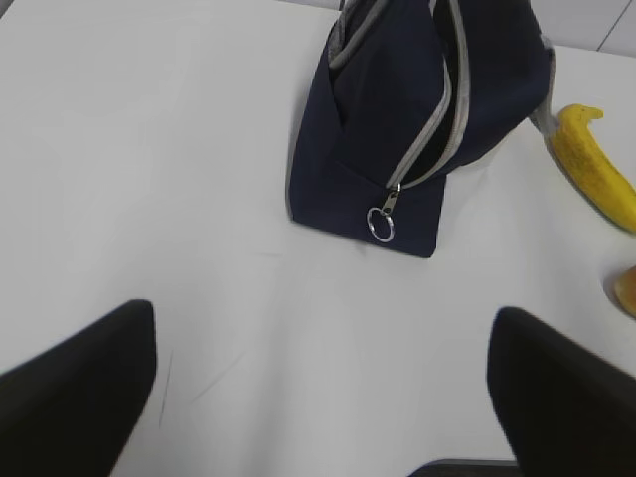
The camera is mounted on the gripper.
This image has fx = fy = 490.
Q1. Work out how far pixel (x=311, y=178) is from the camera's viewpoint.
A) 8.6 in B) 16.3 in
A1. B

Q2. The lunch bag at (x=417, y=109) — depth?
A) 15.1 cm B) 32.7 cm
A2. B

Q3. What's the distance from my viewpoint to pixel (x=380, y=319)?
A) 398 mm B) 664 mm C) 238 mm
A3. A

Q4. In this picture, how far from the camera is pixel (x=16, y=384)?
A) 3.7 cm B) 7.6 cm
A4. B

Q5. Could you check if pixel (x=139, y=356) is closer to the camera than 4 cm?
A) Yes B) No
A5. B

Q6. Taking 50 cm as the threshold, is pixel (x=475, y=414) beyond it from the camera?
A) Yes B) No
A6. B

